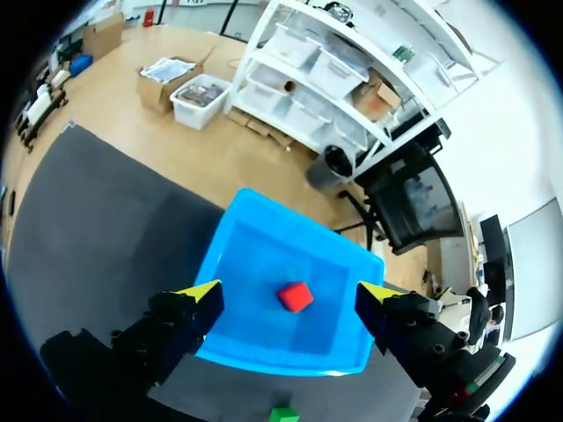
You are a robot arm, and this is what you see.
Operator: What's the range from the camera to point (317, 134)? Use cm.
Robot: about 124.7 cm
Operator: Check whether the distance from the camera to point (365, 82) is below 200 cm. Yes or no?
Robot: yes
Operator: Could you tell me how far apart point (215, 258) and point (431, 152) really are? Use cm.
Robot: about 174.7 cm
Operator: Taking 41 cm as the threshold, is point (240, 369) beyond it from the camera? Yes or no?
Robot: no
